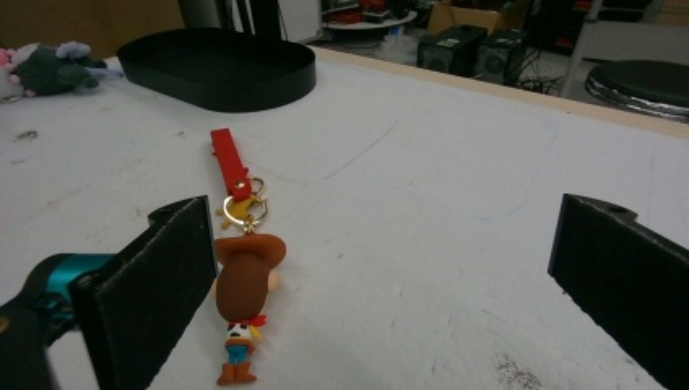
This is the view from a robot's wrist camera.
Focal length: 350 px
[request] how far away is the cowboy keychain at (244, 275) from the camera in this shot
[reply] 17.0 centimeters.
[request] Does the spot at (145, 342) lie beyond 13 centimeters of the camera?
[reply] No.
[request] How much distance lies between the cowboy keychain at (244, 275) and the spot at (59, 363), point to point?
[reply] 9.4 centimeters.
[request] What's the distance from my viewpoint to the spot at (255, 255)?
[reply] 18.3 centimeters.
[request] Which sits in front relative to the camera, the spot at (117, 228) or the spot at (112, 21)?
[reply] The spot at (117, 228).
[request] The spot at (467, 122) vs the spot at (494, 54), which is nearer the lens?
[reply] The spot at (467, 122).
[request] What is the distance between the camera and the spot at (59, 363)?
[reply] 16.4 centimeters.
